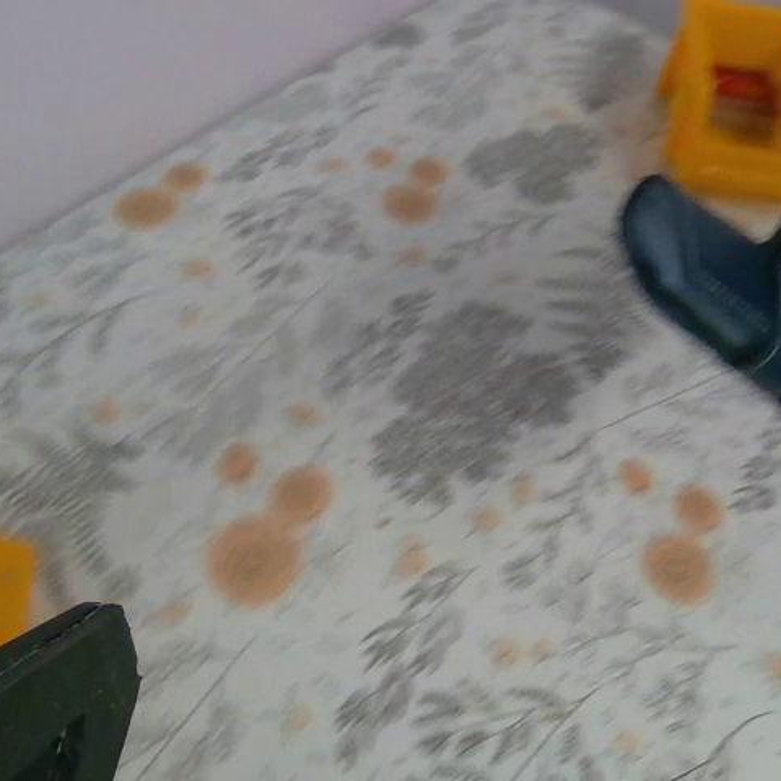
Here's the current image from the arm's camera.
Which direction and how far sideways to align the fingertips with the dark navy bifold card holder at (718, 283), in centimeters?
8.6cm right

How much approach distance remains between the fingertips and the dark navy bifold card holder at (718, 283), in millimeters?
159mm

